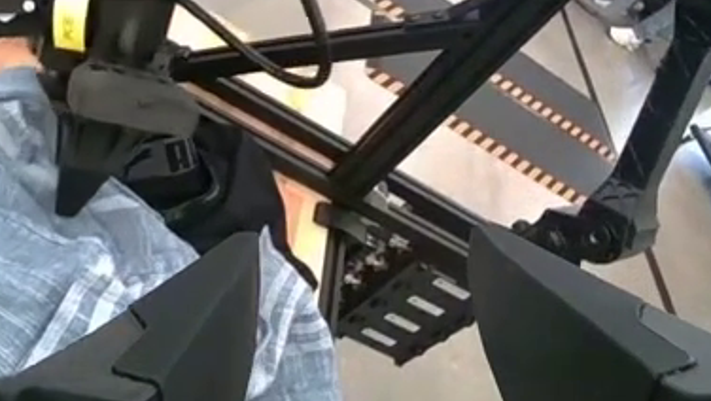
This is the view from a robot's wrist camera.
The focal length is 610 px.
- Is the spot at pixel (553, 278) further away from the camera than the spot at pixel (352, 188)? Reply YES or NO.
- NO.
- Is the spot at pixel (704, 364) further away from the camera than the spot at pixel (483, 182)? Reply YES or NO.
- NO.
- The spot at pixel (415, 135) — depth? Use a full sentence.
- The camera is separated from the spot at pixel (415, 135) by 21.8in.
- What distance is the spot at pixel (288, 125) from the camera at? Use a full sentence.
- In camera coordinates, the spot at pixel (288, 125) has a depth of 24.8in.
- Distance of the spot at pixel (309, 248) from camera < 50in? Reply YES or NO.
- YES.
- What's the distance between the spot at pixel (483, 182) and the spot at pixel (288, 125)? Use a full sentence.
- Measured in 3D, the distance from the spot at pixel (483, 182) to the spot at pixel (288, 125) is 65.3in.
